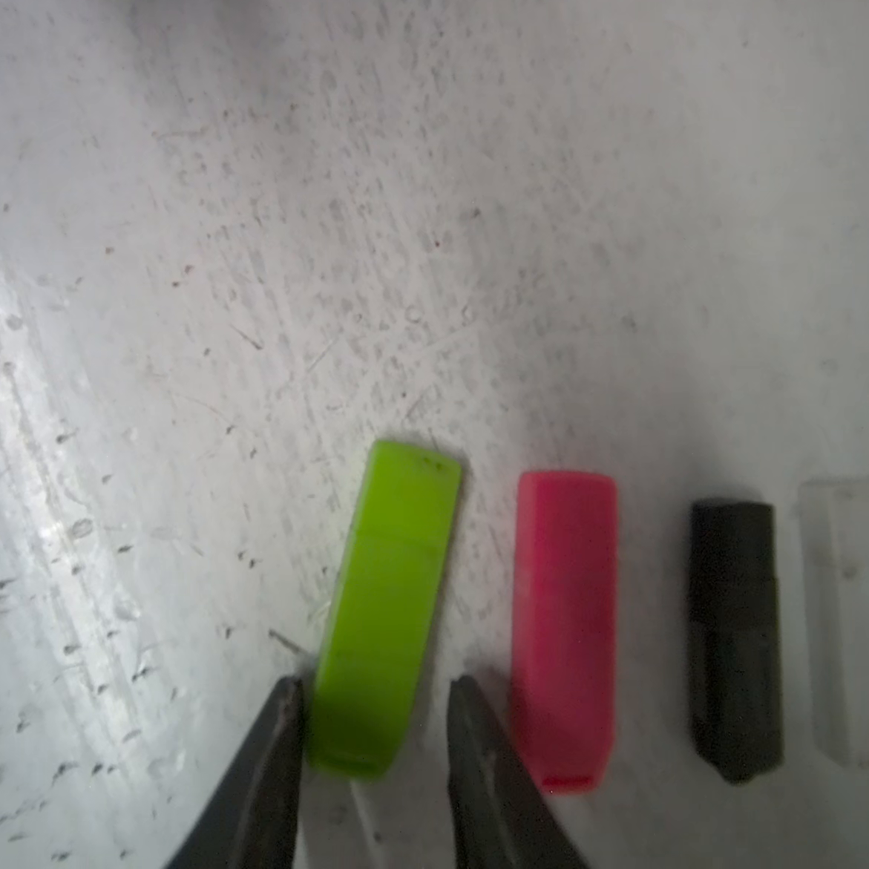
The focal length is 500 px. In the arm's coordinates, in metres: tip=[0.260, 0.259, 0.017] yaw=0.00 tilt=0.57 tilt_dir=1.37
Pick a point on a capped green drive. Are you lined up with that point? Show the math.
Capped green drive: at (389, 602)
Spot straight below the gripper: (378, 705)
Gap right in the picture ~ 0.002 m
Gap up in the picture ~ 0.019 m
Picture right, in the arm's axes = (cos(yaw), sin(yaw)) = (cos(0.00), sin(0.00)) = (1.000, 0.000)
Picture up, in the arm's axes = (-sin(yaw), cos(yaw)) = (0.000, 1.000)
Move = gap right * picture right + gap up * picture up = 0.002 * (1.000, 0.000) + 0.019 * (0.000, 1.000) = (0.002, 0.019) m
Goal = tip + move = (0.260, 0.259) + (0.002, 0.019) = (0.262, 0.278) m
Length of the move = sqrt(0.002**2 + 0.019**2) = 0.019 m
Lined up (within 0.02 m)? 0.019 < 0.02, so yes
